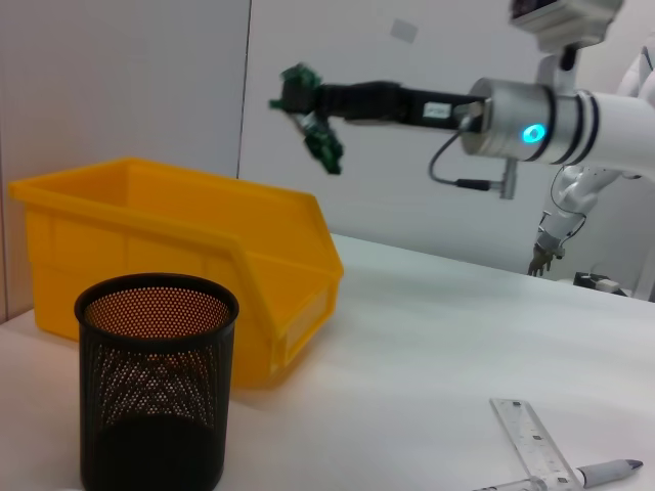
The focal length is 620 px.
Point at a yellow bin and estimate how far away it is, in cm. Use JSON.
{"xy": [185, 257], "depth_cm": 41.4}
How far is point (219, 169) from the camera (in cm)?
80.6
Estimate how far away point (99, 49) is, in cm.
54.0
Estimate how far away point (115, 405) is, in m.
0.31
